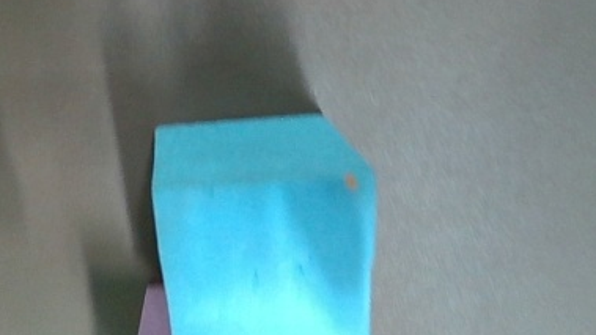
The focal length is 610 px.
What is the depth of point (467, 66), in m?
0.214
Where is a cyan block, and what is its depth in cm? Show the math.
Pixel: (261, 202)
Edge pixels: (161, 261), (374, 236)
Span in pixels = √((374 - 161)² + (261 - 236)²) = 214 px
True span ≈ 5.8 cm
Distance from the camera = focal length × true span / span in pixels = 610 × 5.8 / 214 = 16.5 cm
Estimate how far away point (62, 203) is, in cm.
22.2
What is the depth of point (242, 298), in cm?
16.7
